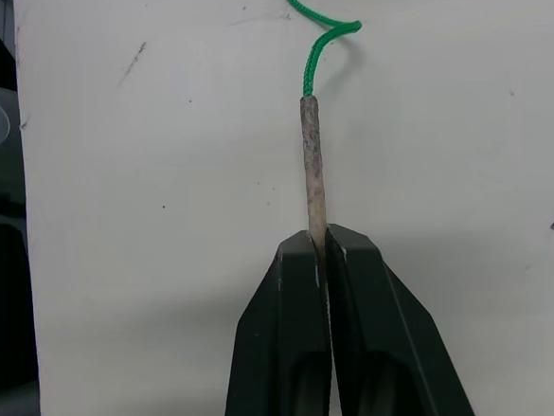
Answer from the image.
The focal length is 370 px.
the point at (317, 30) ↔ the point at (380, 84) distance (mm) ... 31
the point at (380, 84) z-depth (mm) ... 124
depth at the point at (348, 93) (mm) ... 124
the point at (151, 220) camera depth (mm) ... 117
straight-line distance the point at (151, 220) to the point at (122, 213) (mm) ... 10
